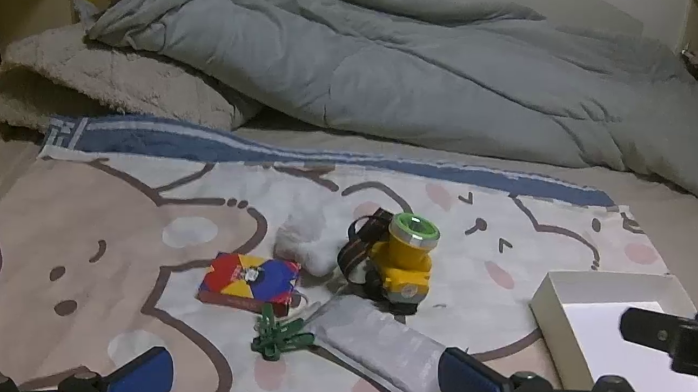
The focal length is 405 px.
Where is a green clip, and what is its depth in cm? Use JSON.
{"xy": [279, 336], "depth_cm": 35.0}
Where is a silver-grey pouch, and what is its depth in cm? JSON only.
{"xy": [376, 349], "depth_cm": 34.2}
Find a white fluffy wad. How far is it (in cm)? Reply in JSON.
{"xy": [306, 235], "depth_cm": 42.7}
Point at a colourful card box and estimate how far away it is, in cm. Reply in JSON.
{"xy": [249, 281], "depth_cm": 39.3}
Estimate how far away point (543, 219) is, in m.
0.514
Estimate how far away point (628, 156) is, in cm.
69.7
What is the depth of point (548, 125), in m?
0.668
